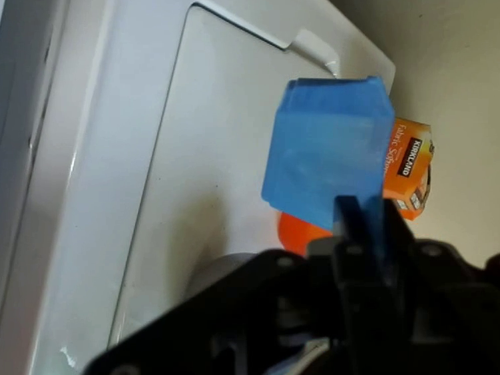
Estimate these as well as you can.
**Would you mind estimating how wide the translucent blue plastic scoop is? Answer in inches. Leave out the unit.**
1.7

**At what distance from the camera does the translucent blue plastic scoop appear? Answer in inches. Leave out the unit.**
7.0

